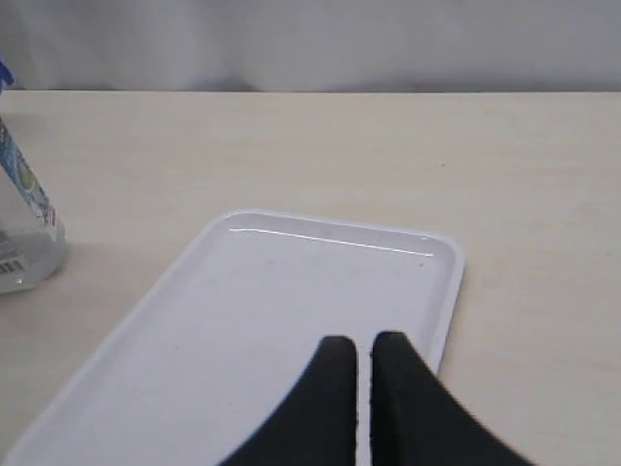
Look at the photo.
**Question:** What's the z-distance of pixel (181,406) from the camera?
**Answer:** It's roughly 35.6 cm from the lens.

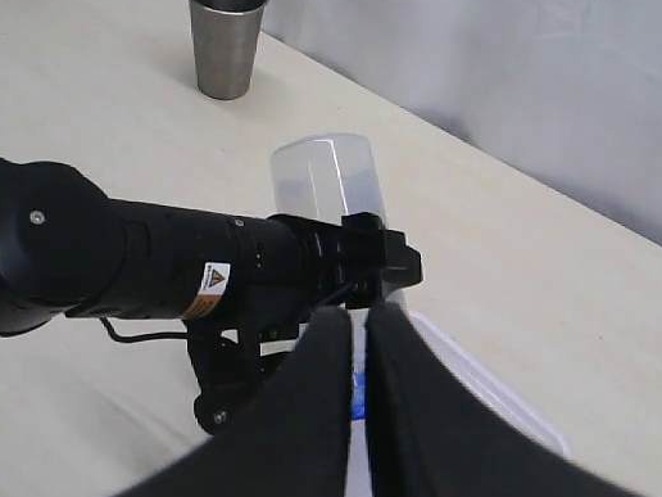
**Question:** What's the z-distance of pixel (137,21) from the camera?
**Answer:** It's roughly 80.0 cm from the lens.

